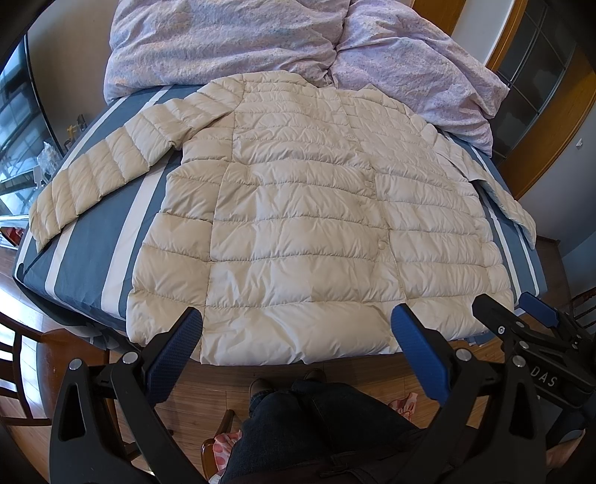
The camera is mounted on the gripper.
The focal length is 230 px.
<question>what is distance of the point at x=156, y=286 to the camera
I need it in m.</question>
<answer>It's 0.186 m away.</answer>
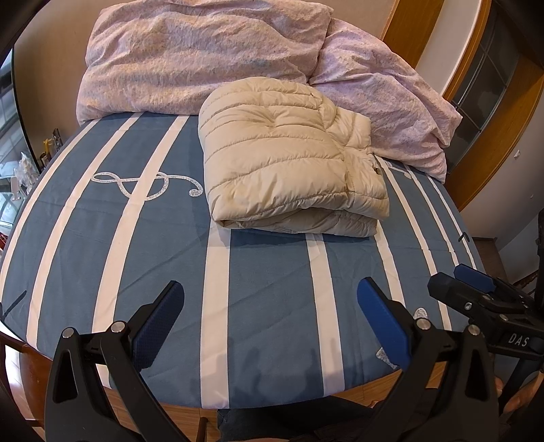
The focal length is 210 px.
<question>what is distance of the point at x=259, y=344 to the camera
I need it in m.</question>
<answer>It's 0.186 m away.</answer>
